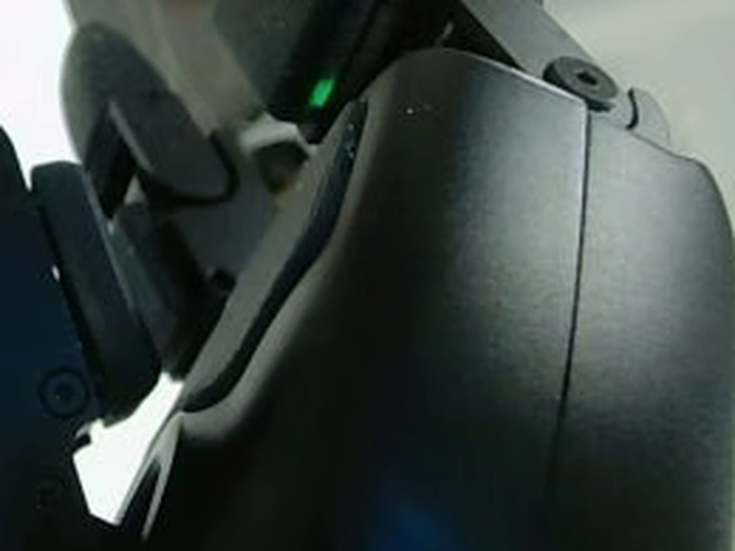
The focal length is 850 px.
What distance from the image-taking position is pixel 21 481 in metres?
0.066

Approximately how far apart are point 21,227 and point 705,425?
5.6cm

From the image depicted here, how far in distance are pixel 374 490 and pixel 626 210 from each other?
3.3 centimetres

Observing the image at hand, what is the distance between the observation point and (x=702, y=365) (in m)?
0.069

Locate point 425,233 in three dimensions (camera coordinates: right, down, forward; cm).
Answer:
(0.4, -0.3, 6.3)

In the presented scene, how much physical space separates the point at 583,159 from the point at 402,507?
34 millimetres

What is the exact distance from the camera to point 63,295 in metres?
0.076

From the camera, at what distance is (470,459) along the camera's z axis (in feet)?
0.188

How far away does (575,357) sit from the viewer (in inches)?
2.52

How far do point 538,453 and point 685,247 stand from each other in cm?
2.5

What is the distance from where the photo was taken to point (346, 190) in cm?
6.9

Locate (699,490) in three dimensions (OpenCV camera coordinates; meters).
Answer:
(0.021, 0.014, 0.064)

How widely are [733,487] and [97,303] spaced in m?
0.051

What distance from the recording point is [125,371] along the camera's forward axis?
7.6 cm

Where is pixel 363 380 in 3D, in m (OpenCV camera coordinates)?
(0.000, 0.007, 0.057)

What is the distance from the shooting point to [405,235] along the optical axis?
0.208 ft

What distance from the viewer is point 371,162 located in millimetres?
68
